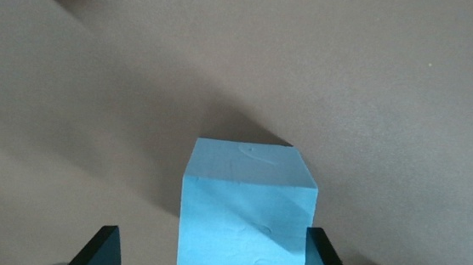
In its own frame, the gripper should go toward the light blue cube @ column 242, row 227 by 1.5 cm to the right and 1.6 cm up.
